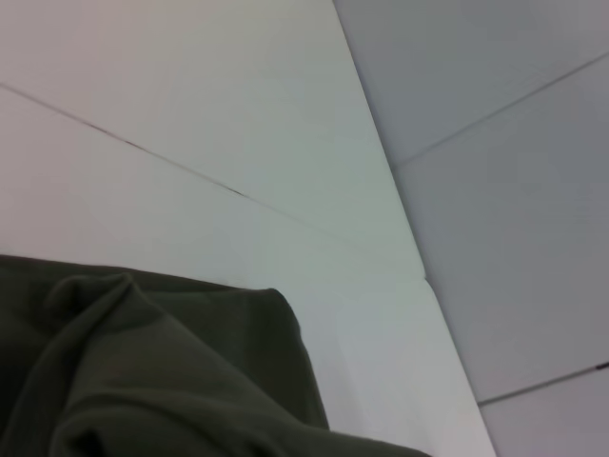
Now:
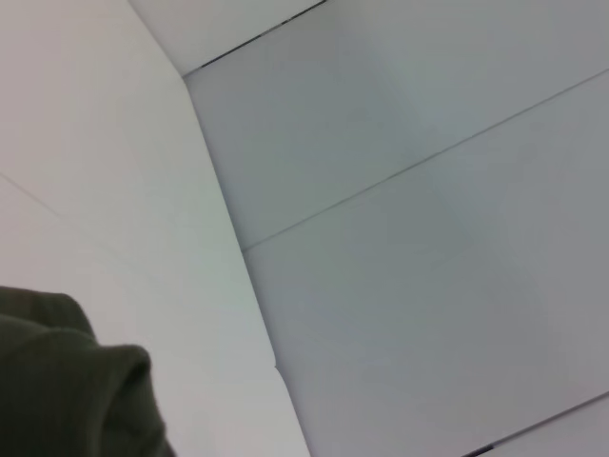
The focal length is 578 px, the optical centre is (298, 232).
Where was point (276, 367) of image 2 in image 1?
[426, 278]
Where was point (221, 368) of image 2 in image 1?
[378, 293]
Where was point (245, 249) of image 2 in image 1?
[395, 168]
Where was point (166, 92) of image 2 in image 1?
[316, 22]
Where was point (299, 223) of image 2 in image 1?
[446, 141]
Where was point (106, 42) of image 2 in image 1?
out of view
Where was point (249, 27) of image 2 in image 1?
out of view
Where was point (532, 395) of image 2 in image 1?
out of view
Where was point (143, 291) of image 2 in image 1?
[315, 245]
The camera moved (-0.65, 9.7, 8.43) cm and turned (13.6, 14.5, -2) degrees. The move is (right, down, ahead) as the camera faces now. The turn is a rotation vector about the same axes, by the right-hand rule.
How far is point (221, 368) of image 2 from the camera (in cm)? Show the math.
In image 1: (378, 293)
Lens distortion: small
With the camera's turn undone = (378, 293) rotated by (-13.6, -14.5, 2) degrees = (226, 439)
Disparity in y = 439 − 368 = 71 px
Pixels from centre = 439 − 232 = 207 px
Depth = (focal length × move down − pixels from centre × move ahead) ÷ disparity = (578 × 9.7 − 207 × 8.43) ÷ 71 = (5606.6 − 1745.01) ÷ 71 = 3861.59 ÷ 71 = 54.4 cm
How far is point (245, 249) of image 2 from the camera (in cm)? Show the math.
In image 1: (395, 168)
Lens distortion: small
With the camera's turn undone = (395, 168) rotated by (-13.6, -14.5, 2) degrees = (247, 307)
Disparity in y = 307 − 249 = 58 px
Pixels from centre = 307 − 232 = 75 px
Depth = (focal length × move down − pixels from centre × move ahead) ÷ disparity = (578 × 9.7 − 75 × 8.43) ÷ 58 = (5606.6 − 632.25) ÷ 58 = 4974.35 ÷ 58 = 85.8 cm
